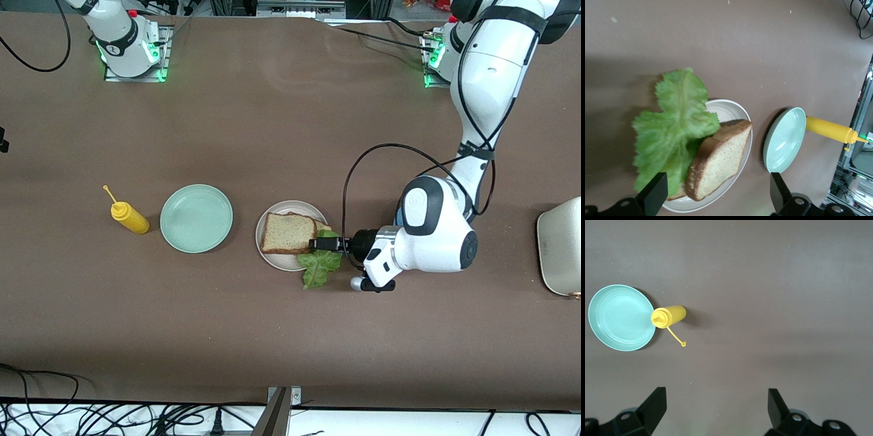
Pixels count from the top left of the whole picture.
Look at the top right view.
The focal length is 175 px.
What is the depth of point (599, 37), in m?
0.175
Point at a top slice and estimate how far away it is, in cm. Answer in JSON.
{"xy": [719, 162], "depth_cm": 24.4}
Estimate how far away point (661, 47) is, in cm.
21.9
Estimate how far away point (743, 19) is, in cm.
29.8
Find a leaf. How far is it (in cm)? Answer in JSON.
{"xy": [674, 130], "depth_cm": 20.7}
